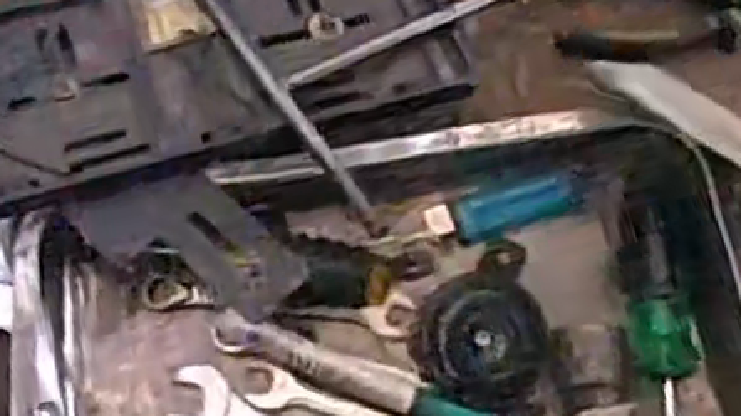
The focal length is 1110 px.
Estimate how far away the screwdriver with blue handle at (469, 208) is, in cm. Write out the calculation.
Opposite edges: (373, 246), (589, 191)
Actual span ≈ 11.7 cm
Span in pixels = √((589 − 373)² + (246 − 191)²) = 223 px
Distance from the camera = focal length × actual span ÷ span in pixels = 1110 × 11.7 ÷ 223 = 58.2 cm
